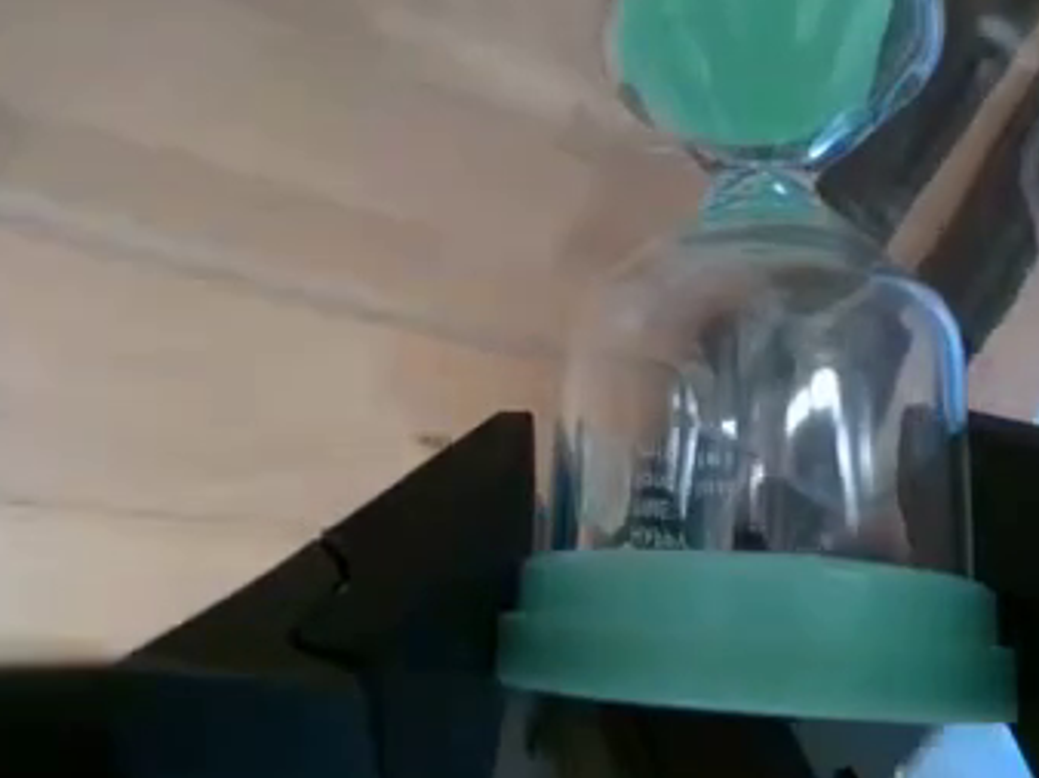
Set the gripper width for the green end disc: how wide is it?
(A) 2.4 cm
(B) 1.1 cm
(B)
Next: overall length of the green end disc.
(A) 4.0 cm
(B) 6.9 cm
(A)
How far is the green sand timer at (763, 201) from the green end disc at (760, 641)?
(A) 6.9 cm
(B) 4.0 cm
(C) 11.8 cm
(B)
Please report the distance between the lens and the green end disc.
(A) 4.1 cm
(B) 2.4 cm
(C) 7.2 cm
(C)
